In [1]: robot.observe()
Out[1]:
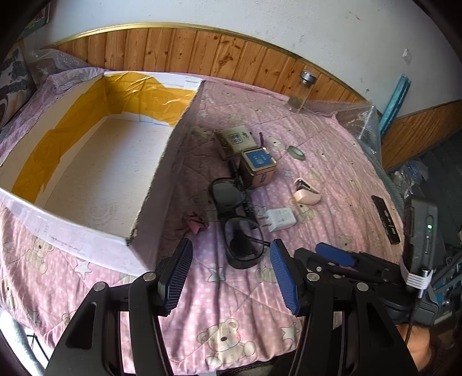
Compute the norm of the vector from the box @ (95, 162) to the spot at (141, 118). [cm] Measured in 3D, the distance from the box @ (95, 162) to the spot at (141, 118) is 14.9 cm.
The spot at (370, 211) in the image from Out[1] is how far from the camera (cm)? Looking through the camera, the spot at (370, 211) in the image from Out[1] is about 39.0 cm away.
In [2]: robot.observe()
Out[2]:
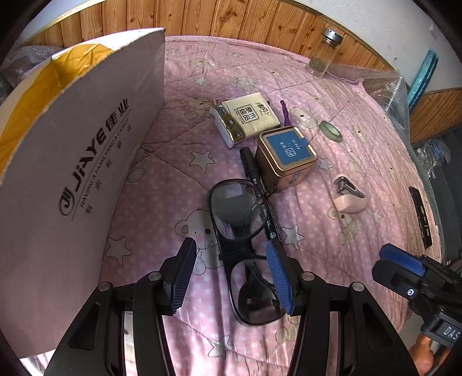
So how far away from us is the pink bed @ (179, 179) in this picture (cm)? The distance from the camera to the pink bed @ (179, 179) is 17.7 cm.
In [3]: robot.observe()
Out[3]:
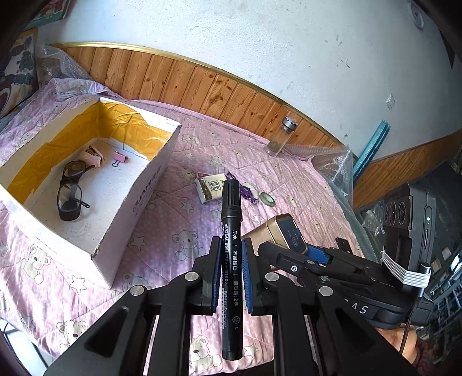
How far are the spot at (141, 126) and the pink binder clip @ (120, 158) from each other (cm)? The direct distance between the spot at (141, 126) and the pink binder clip @ (120, 158) works out to 8.7 cm.
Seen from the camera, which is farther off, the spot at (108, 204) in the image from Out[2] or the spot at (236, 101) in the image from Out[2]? Of the spot at (108, 204) in the image from Out[2] and the spot at (236, 101) in the image from Out[2], the one sitting further away is the spot at (236, 101) in the image from Out[2].
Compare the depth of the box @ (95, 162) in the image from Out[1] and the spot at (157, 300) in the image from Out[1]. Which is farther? Of the box @ (95, 162) in the image from Out[1] and the spot at (157, 300) in the image from Out[1], the one sitting further away is the box @ (95, 162) in the image from Out[1].
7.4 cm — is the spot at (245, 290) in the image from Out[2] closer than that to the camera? no
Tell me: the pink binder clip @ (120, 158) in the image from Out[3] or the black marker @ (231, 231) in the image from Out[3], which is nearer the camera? Between the pink binder clip @ (120, 158) in the image from Out[3] and the black marker @ (231, 231) in the image from Out[3], the one closer to the camera is the black marker.
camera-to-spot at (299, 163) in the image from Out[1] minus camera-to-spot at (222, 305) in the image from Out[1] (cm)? The front-to-back separation from the spot at (222, 305) in the image from Out[1] back to the spot at (299, 163) in the image from Out[1] is 21.5 cm.
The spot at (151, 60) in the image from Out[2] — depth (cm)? The estimated depth of the spot at (151, 60) in the image from Out[2] from the camera is 13.0 cm.
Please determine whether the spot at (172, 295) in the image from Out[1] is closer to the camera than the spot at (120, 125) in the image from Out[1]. yes
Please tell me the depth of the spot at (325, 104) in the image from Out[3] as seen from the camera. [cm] Seen from the camera, the spot at (325, 104) in the image from Out[3] lies at a depth of 71.3 cm.
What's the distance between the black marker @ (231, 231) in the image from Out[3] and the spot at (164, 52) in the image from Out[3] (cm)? Straight-line distance, the black marker @ (231, 231) in the image from Out[3] to the spot at (164, 52) in the image from Out[3]: 71.1 cm.
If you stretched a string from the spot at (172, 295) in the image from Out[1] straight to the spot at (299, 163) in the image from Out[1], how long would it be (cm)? Going straight from the spot at (172, 295) in the image from Out[1] to the spot at (299, 163) in the image from Out[1] covers 39.2 cm.
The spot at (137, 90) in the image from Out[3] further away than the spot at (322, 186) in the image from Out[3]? no
